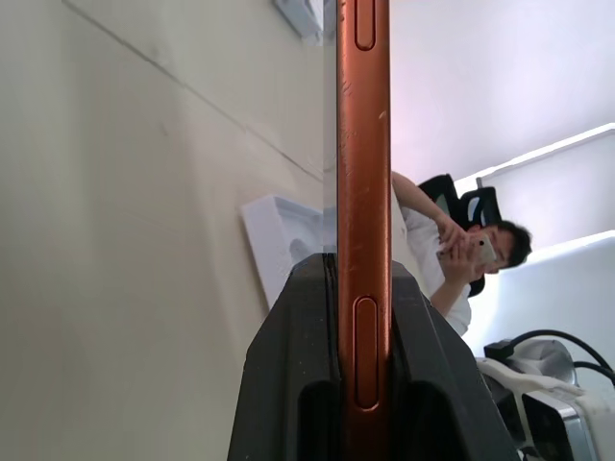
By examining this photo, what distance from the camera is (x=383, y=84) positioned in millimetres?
68

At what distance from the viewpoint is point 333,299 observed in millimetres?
73

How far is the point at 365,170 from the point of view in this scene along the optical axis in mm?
66

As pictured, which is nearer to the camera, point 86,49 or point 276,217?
point 86,49

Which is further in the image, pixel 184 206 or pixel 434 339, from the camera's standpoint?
pixel 184 206

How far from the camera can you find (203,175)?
0.216 m

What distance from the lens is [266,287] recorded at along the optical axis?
0.231 meters

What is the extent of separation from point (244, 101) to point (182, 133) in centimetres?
10.1

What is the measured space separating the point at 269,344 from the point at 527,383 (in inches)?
9.77

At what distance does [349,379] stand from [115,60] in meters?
0.190

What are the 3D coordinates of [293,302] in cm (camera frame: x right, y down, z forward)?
(-0.3, 1.3, 7.3)

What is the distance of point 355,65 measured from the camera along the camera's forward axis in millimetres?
68

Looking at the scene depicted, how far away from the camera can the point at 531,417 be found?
235mm

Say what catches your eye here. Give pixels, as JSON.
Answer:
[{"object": "seated person", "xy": [452, 250]}]

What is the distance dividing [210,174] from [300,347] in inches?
6.96

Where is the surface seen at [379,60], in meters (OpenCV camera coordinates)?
(0.013, -0.031, 0.068)

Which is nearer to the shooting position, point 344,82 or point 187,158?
point 344,82

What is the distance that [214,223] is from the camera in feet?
0.686
